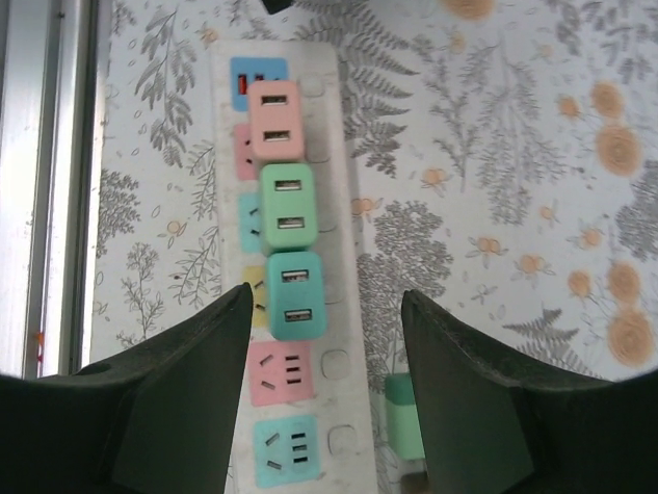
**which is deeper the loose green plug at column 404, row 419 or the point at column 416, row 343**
It's the loose green plug at column 404, row 419.

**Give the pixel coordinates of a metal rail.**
column 45, row 184

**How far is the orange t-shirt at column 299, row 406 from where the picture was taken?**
This image doesn't seem to have an orange t-shirt in it.

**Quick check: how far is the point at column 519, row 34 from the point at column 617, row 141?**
Roughly 11.7 centimeters.

